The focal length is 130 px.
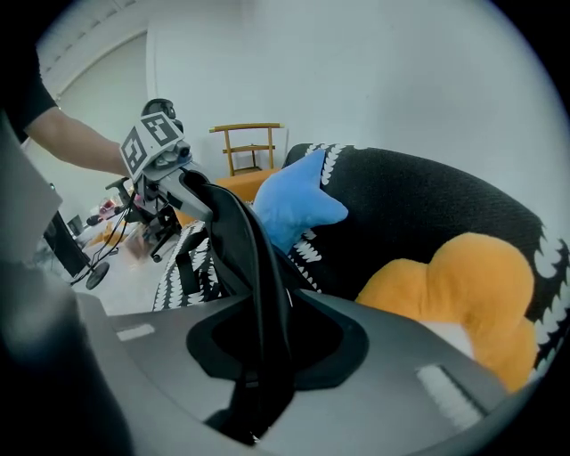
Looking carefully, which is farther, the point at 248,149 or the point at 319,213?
the point at 248,149

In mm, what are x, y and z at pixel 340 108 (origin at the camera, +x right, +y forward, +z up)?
(162, 298, 340)

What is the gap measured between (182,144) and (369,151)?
362 millimetres

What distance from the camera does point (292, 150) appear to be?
56.4cm

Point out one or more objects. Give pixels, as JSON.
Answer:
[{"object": "strap", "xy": [249, 259]}]

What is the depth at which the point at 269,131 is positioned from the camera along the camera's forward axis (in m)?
0.625

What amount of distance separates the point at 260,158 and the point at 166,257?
3.923ft

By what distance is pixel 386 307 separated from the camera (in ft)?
0.426

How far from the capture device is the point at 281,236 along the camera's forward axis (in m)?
0.327

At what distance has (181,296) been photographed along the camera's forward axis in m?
0.272

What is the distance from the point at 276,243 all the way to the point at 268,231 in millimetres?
37

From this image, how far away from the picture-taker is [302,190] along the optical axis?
0.977 feet

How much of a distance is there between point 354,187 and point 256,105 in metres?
1.271

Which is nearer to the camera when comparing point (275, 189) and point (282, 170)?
point (275, 189)

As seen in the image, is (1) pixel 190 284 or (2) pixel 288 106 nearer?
(1) pixel 190 284

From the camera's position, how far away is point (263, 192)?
342 millimetres

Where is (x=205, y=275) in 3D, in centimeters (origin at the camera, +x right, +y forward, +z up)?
(-20.8, 31.3, -13.1)

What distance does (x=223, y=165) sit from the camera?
1.189 meters
